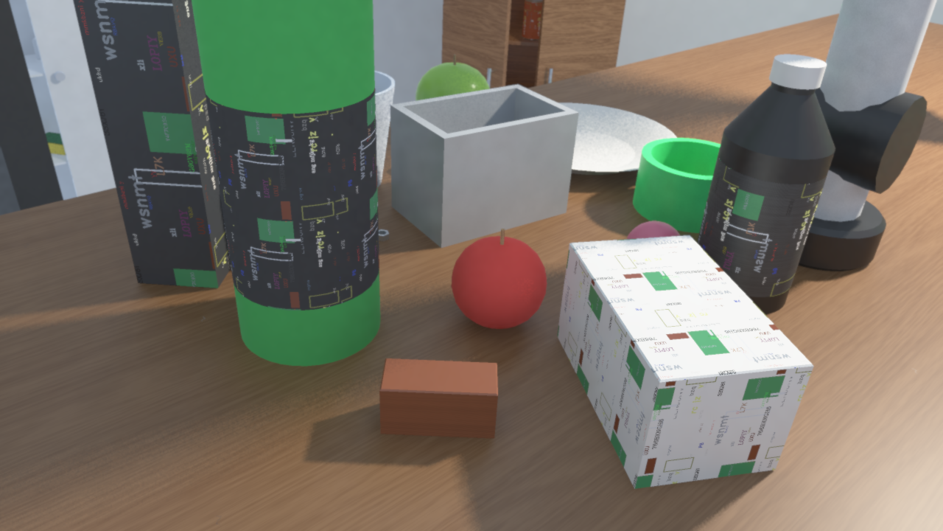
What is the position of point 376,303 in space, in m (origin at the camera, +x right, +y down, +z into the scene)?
(-0.059, 0.023, 0.445)

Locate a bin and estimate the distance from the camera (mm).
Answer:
(480, 161), 537 mm

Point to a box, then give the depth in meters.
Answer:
(678, 361), 0.333 meters

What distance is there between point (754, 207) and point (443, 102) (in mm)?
257

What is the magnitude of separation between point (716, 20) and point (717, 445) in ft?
9.368

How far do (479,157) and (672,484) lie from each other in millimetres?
275

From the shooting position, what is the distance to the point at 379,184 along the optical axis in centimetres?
64.5

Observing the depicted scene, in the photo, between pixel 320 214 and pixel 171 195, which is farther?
pixel 171 195

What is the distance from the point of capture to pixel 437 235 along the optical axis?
554 millimetres

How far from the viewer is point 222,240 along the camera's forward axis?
1.617 ft

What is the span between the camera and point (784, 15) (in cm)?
282.7

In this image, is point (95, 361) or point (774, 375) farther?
point (95, 361)

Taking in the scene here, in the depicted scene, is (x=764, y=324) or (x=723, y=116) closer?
(x=764, y=324)

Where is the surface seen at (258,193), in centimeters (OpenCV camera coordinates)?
(-10.9, -3.7, 36.9)

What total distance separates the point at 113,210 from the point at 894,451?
22.51 inches

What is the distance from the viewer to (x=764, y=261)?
47.2 centimetres

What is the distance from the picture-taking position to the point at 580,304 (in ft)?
1.364

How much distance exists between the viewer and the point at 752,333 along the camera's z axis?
355 mm

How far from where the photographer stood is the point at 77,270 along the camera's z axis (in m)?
0.504
